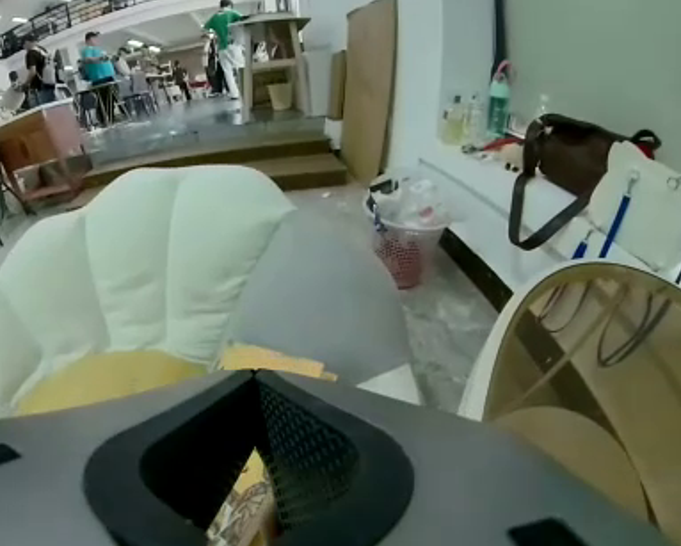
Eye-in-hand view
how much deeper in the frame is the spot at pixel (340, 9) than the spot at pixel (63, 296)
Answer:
about 97.0 centimeters
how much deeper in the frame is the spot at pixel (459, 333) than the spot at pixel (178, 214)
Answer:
about 38.7 centimeters
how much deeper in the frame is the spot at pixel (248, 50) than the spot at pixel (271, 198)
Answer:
about 100.1 centimeters
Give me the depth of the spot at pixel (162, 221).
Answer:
about 41.4 centimeters
